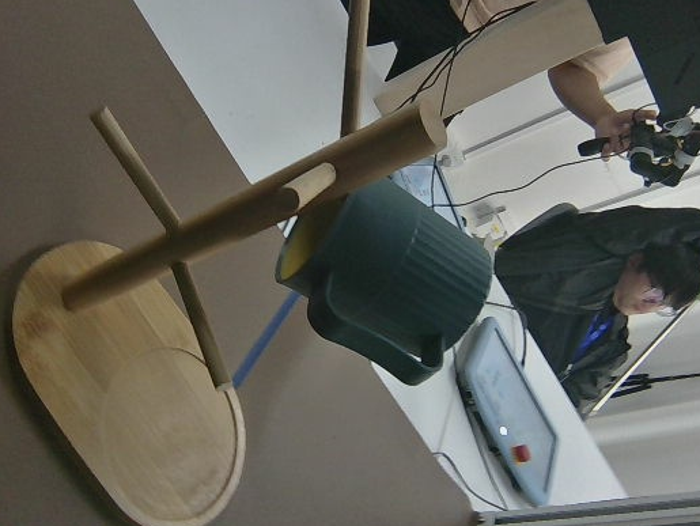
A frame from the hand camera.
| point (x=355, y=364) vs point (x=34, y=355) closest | point (x=34, y=355) |
